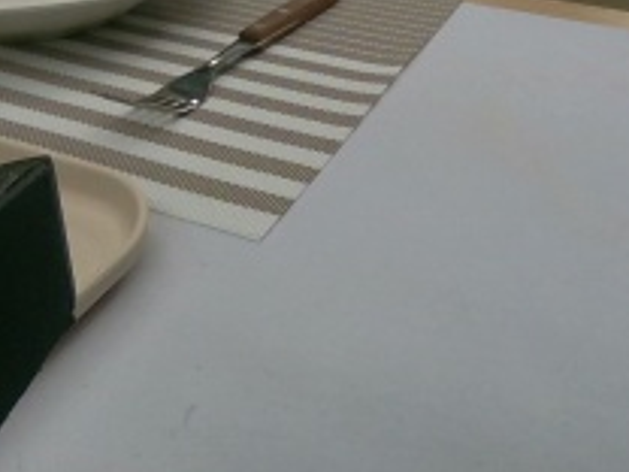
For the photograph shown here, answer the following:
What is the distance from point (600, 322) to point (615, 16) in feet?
1.129

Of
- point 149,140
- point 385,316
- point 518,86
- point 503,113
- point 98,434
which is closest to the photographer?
point 98,434

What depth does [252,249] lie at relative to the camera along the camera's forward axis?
21.9 cm

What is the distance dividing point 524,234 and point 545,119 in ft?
0.292

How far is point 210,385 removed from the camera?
17.5cm

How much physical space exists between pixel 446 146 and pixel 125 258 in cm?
14.0

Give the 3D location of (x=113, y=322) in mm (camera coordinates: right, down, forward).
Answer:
(-57, 24, 193)

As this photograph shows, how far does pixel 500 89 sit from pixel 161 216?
0.580 ft

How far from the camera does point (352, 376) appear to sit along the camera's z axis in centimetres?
17.7

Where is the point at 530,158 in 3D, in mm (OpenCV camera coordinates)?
(89, -32, 263)

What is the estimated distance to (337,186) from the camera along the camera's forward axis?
24.7 cm

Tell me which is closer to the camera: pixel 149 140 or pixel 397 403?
pixel 397 403

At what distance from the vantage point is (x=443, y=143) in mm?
273

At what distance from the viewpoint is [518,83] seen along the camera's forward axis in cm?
31.9

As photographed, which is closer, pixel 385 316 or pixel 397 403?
pixel 397 403

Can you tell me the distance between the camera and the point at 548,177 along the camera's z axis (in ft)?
0.829

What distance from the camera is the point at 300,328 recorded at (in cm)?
19.1

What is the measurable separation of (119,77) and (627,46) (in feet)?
0.909

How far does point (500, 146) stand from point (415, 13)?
15.9cm

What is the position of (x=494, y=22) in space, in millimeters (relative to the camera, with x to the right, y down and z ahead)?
(109, -129, 384)

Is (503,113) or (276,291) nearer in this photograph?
(276,291)

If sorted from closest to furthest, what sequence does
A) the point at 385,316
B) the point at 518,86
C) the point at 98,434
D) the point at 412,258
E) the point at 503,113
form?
the point at 98,434, the point at 385,316, the point at 412,258, the point at 503,113, the point at 518,86

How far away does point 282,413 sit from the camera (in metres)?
0.168
